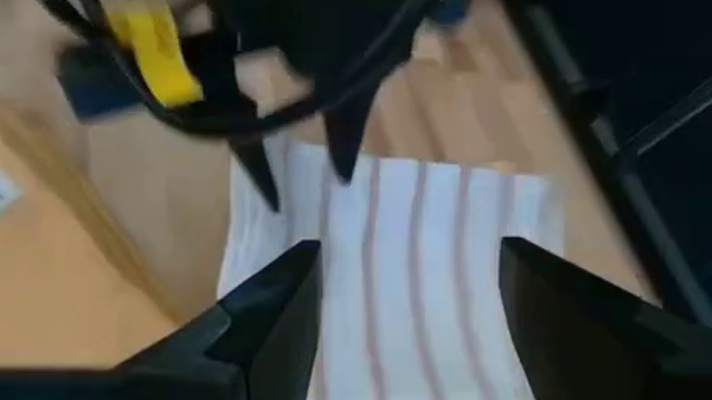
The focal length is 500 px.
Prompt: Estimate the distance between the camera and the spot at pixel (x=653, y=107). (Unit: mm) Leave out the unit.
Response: 1430

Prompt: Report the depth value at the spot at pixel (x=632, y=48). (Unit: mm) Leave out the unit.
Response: 1469

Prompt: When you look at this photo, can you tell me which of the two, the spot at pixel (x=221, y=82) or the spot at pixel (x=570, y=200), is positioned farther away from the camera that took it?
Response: spot at pixel (x=570, y=200)

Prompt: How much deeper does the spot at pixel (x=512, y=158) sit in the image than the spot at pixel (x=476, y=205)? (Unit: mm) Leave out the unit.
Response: 78

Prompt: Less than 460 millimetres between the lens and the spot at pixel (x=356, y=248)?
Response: yes

